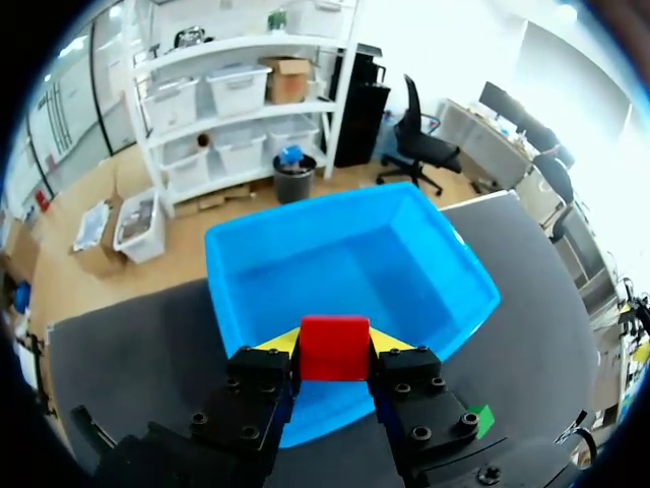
Operator: What's the distance to the blue plastic box at (447, 268) from the camera position (cm)? A rough figure will do. Use a full sentence.
Robot: The range from the camera to the blue plastic box at (447, 268) is 21 cm.
Operator: Along the viewing direction, how far away is the surface at (414, 139) (cm)? A rough figure will do. Use a full sentence.
Robot: Along the camera's viewing axis, the surface at (414, 139) is 116 cm out.
Operator: Compute the depth difference, the surface at (359, 431) minus the surface at (329, 352). (Unit: cm) A rough figure will do. Use a full sentence.
Robot: With the surface at (329, 352) set to zero depth, the surface at (359, 431) sits at 4 cm.
